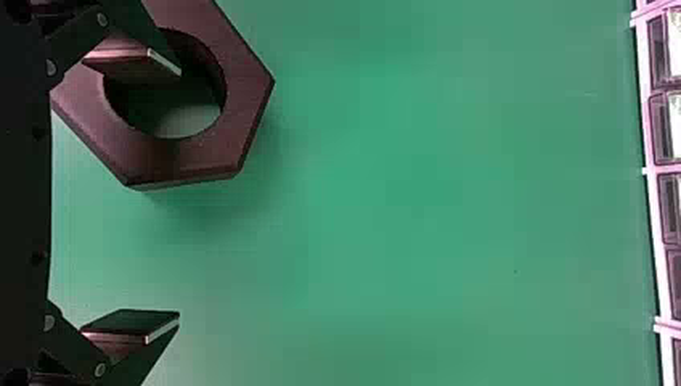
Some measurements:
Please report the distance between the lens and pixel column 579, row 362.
approx. 33 cm
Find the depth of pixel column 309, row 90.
approx. 27 cm
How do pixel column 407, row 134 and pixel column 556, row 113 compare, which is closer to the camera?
pixel column 407, row 134
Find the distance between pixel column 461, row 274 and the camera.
approx. 30 cm
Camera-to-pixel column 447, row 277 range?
approx. 29 cm
